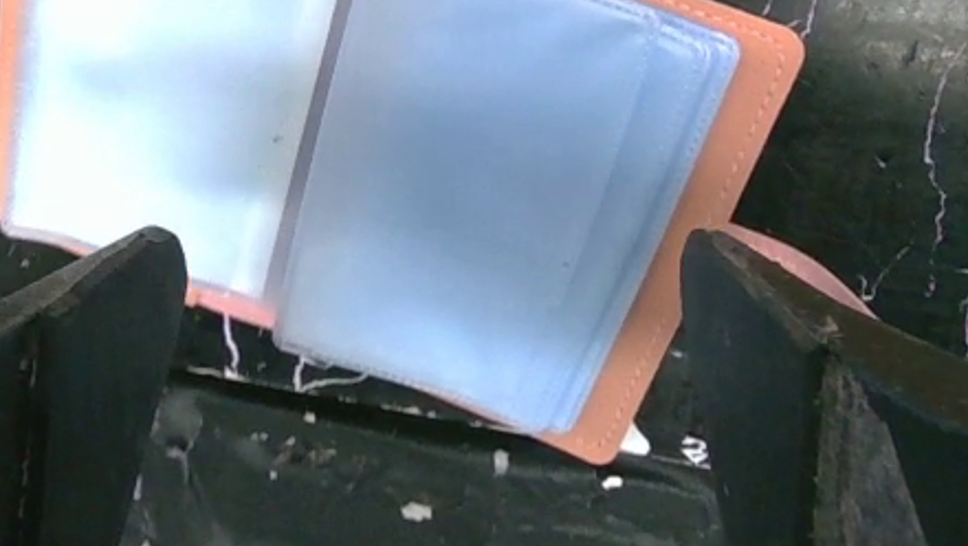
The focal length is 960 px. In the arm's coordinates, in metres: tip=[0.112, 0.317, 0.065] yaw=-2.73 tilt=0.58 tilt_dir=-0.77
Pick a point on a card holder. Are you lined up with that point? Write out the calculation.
Card holder: pixel (377, 142)
Where the gripper would land: (482, 161)
Offset right in the picture ~ -0.022 m
Offset up in the picture ~ 0.002 m
Picture right, in the arm's axes = (cos(yaw), sin(yaw)) = (cos(-2.73), sin(-2.73)) = (-0.916, -0.400)
Picture up, in the arm's axes = (-sin(yaw), cos(yaw)) = (0.400, -0.916)
Move = offset right * picture right + offset up * picture up = -0.022 * (-0.916, -0.400) + 0.002 * (0.400, -0.916) = (0.021, 0.007) m
New position = tip + move = (0.112, 0.317) + (0.021, 0.007) = (0.133, 0.324) m
Distance to move = sqrt(0.021**2 + 0.007**2) = 0.022 m
Lined up (within 0.02 m)? 0.022 >= 0.02, so no
